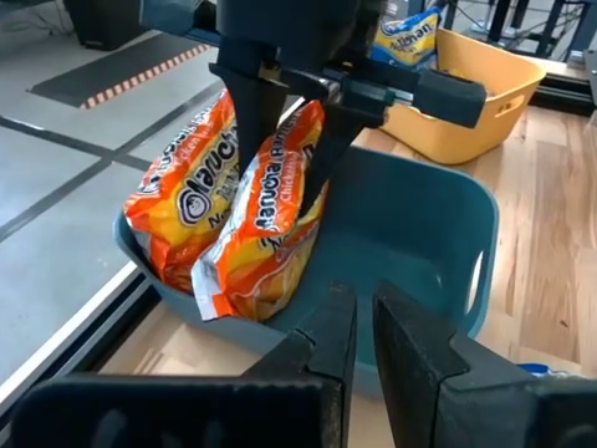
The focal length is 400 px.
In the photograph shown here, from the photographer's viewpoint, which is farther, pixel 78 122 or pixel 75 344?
pixel 78 122

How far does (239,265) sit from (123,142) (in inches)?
84.06

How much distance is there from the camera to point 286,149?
0.226m

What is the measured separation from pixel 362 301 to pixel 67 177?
81.76 inches

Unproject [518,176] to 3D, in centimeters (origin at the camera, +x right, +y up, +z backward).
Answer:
(22.2, 4.9, -39.0)

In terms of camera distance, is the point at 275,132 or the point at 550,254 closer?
the point at 275,132

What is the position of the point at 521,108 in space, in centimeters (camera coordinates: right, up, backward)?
(22.9, 11.8, -39.5)

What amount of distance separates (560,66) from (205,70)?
2.587 meters

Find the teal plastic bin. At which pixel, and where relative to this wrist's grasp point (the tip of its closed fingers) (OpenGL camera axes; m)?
(429, 249), offset (0.079, 0.001, -0.187)

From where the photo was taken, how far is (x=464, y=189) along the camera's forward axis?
0.253 metres

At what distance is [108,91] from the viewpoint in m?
2.550

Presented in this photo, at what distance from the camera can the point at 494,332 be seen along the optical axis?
260 millimetres

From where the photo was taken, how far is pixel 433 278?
0.954 feet

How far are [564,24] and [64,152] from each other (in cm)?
288.0

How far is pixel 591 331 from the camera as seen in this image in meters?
0.258

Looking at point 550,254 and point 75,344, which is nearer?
point 75,344

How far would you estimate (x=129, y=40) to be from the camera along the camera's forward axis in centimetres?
322.8

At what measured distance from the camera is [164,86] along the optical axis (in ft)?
8.592
